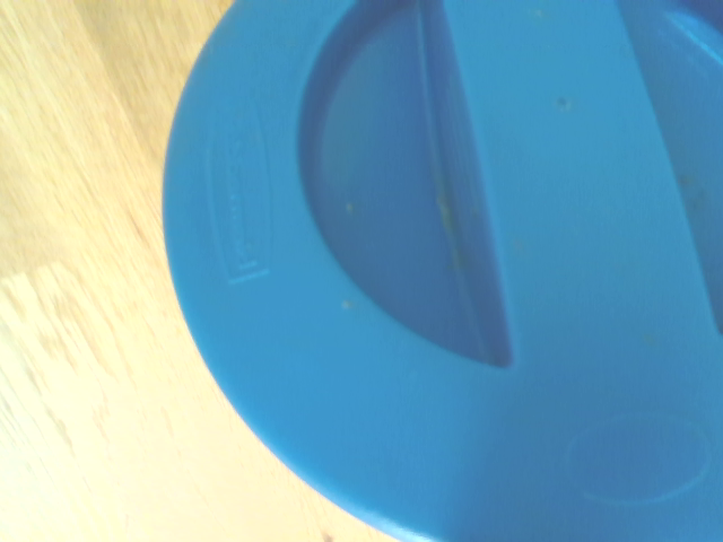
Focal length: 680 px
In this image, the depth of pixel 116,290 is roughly 14in.
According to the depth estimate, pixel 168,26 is 12in from the camera.
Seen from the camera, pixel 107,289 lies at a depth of 14in.
